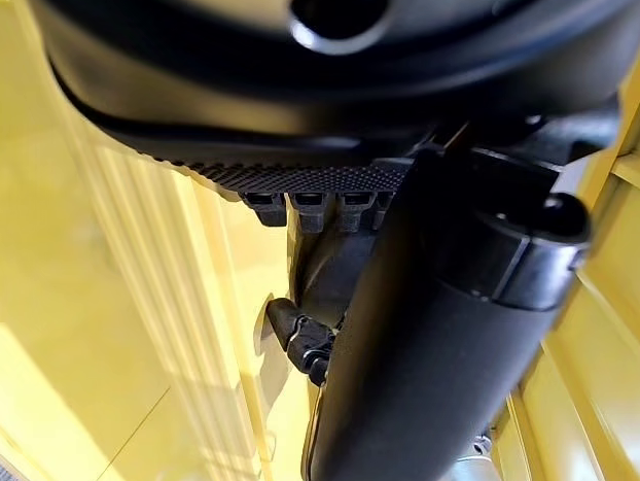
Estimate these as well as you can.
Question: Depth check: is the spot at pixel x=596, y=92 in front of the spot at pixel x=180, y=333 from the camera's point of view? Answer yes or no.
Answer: yes

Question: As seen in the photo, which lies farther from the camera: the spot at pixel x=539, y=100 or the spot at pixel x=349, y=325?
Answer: the spot at pixel x=349, y=325

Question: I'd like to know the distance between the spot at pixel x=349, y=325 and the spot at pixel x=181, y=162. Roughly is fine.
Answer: 2 inches

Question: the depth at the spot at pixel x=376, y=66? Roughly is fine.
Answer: 2 inches

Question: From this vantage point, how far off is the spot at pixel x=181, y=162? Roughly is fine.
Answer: 3 inches

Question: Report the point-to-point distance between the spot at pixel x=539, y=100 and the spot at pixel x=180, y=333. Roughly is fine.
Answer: 6 inches

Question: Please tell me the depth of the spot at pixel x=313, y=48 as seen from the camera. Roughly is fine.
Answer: 2 inches

